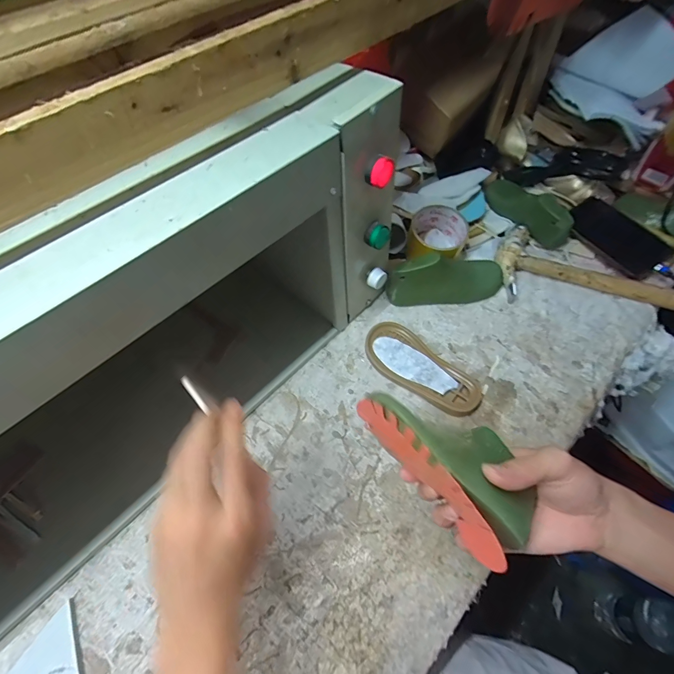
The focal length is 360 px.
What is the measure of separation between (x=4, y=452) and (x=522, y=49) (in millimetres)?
882

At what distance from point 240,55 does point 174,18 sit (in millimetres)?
62

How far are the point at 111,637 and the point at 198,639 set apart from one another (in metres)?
0.179

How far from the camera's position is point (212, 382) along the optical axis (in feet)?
1.533

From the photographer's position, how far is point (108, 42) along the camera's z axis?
0.236 m

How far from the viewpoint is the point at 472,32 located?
0.606 meters

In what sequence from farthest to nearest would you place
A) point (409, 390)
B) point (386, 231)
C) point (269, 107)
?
1. point (409, 390)
2. point (386, 231)
3. point (269, 107)

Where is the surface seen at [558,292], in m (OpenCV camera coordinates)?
(0.312, -0.062, 0.510)

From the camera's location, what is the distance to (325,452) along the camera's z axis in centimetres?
41.6

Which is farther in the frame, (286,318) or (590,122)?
(590,122)

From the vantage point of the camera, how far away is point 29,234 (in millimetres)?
234

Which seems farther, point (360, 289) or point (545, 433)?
point (360, 289)

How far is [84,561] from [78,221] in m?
0.341

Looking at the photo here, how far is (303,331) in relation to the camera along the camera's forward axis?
503 millimetres

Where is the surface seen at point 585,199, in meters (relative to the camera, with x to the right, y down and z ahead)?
(0.386, -0.213, 0.561)

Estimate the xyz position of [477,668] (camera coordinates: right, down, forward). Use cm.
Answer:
(14.2, 33.6, 36.7)

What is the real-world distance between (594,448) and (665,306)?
397 mm

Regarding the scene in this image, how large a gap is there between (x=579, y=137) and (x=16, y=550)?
938 millimetres

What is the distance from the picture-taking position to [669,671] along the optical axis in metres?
0.695

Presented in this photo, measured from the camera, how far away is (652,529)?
0.899 feet

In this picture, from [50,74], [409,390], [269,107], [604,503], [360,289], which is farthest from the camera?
[360,289]

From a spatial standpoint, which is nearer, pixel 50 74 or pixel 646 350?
pixel 50 74

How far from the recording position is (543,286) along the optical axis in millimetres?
519
